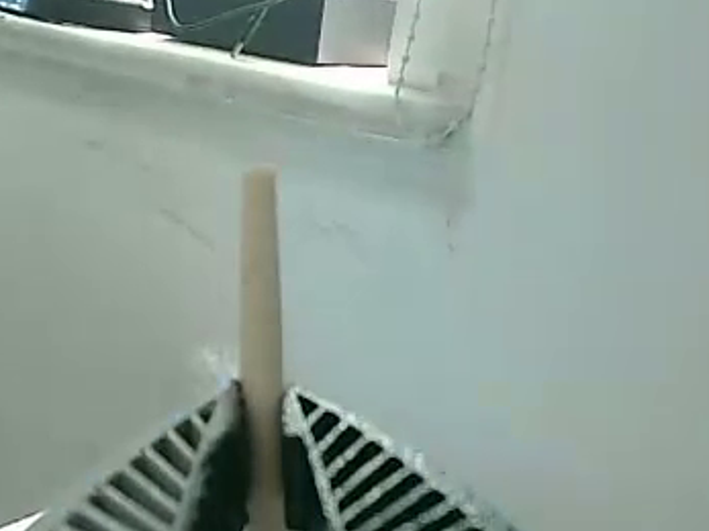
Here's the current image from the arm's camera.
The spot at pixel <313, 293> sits 66 cm from the camera.
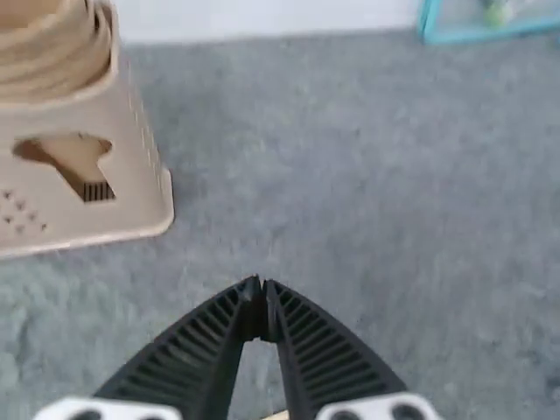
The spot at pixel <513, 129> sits 40 cm from the camera.
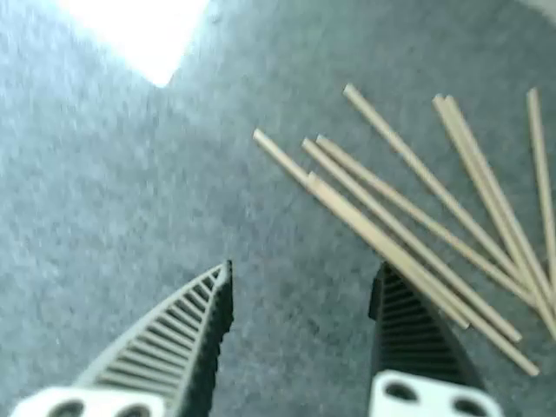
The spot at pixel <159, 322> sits 10 cm from the camera.
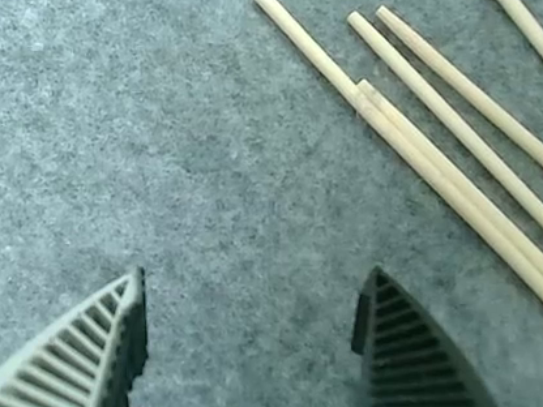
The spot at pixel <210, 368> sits 18 cm from the camera.
